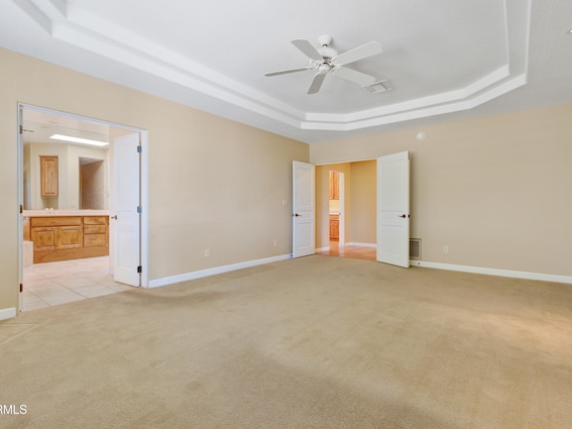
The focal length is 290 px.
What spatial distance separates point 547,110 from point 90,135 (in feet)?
29.5

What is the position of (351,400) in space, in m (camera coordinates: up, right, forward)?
(-1.08, 0.38, 1.72)

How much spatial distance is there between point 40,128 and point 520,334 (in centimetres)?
863

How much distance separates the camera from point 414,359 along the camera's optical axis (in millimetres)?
2194

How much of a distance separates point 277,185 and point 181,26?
12.3 feet

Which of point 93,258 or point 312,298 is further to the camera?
point 93,258

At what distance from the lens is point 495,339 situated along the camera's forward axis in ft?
8.34

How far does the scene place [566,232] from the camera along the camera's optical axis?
179 inches

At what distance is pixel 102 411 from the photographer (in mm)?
1579

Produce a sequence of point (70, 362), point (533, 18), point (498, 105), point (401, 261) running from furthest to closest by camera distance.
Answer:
1. point (401, 261)
2. point (498, 105)
3. point (533, 18)
4. point (70, 362)

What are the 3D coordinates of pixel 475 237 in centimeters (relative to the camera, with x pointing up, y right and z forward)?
(-41, 334, 526)

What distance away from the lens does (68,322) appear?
2842mm

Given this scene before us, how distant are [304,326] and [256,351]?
2.10ft

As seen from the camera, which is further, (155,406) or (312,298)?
(312,298)

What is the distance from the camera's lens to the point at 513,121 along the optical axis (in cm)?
494

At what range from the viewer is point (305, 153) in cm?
727

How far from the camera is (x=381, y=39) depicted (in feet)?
10.8

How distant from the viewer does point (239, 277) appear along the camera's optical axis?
4805 millimetres

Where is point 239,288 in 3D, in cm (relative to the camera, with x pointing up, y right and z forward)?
(-105, -66, 414)

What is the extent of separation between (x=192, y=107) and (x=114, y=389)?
4.03m

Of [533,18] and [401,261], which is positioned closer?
[533,18]

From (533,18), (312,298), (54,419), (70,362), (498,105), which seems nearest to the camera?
(54,419)

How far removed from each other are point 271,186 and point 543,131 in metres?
4.67
